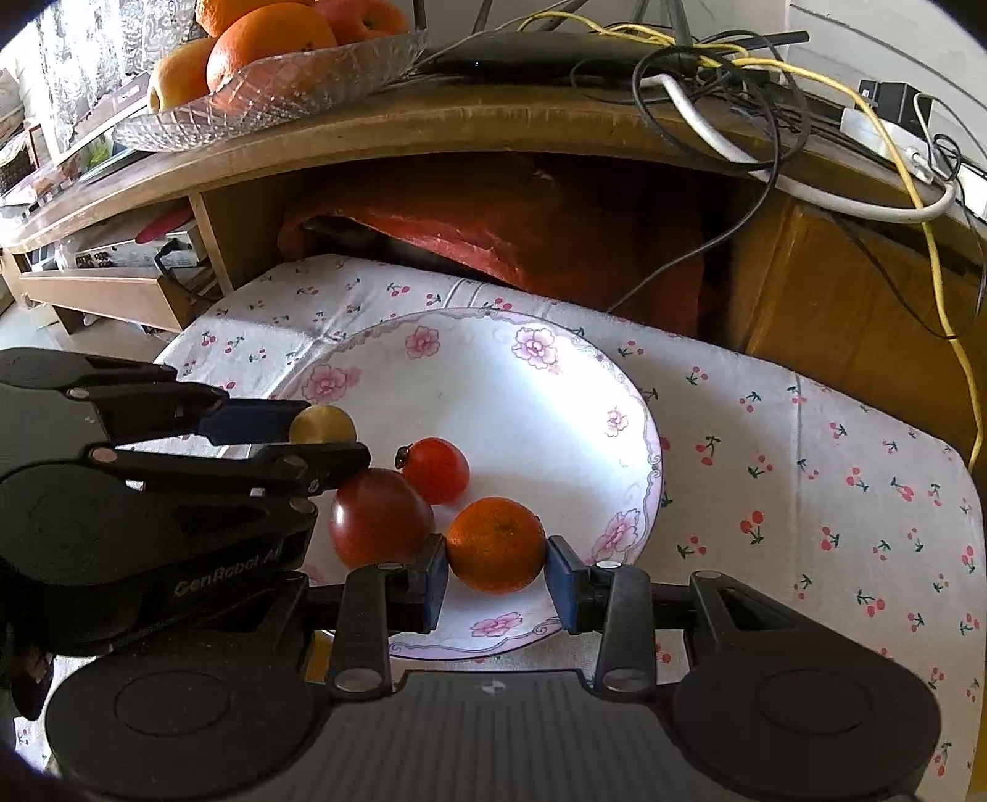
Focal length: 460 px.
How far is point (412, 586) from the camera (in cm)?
10.2
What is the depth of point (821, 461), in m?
0.20
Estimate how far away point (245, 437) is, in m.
0.16
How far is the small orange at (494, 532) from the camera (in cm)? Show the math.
Actual size ~ 3.1 cm
Opposite edges: (489, 497), (504, 593)
Apparent size = sqrt((504 - 489)**2 + (593 - 497)**2) = 97 px
Distance from the camera = focal length * actual size / apparent size = 460 * 3.1 / 97 = 14.7 cm
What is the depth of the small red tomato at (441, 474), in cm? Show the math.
Actual size ~ 3.1 cm
Opposite edges: (413, 443), (461, 497)
Apparent size = sqrt((461 - 413)**2 + (497 - 443)**2) = 72 px
Distance from the camera = focal length * actual size / apparent size = 460 * 3.1 / 72 = 19.8 cm
